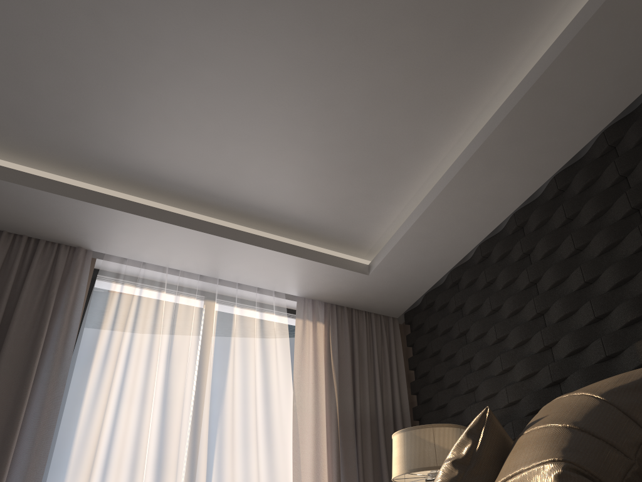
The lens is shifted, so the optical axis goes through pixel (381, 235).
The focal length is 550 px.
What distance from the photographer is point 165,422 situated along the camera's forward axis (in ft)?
11.1

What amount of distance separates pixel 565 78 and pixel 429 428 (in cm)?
188

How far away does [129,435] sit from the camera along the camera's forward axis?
10.7 feet

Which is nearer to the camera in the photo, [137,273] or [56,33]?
[56,33]

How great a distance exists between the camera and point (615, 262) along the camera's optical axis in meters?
2.73

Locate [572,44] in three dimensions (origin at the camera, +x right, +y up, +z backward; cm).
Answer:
(84, 84, -244)

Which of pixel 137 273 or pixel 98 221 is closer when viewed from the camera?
pixel 98 221

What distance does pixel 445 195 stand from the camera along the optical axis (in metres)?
3.33

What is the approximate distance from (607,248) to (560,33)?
1072 millimetres

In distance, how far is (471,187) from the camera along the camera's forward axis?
3.28m

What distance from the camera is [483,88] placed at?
2.87 meters

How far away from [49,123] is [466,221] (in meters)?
2.44

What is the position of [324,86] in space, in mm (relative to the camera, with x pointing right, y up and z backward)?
(-289, 754, -2790)

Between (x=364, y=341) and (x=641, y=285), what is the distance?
2458 millimetres

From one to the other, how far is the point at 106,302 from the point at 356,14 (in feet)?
7.96

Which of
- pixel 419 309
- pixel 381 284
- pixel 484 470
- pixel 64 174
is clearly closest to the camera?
pixel 484 470

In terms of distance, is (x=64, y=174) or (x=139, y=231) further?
(x=139, y=231)

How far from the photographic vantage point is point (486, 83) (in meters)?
2.84

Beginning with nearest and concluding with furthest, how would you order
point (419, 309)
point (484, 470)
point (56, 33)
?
point (484, 470)
point (56, 33)
point (419, 309)

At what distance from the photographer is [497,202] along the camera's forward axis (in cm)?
342

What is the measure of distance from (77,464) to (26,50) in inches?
85.0

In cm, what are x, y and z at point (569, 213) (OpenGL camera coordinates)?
(104, 12, -304)

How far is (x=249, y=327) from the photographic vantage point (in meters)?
4.00
